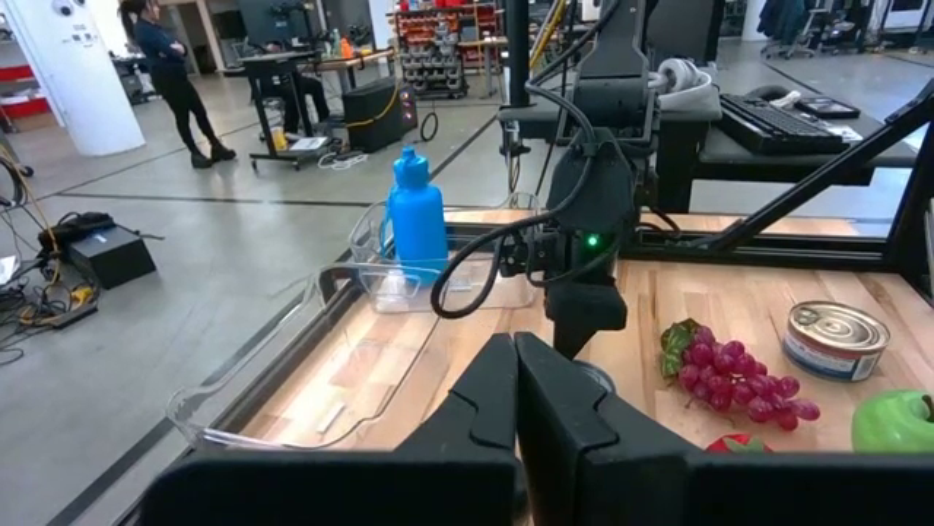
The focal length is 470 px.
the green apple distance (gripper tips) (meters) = 0.403
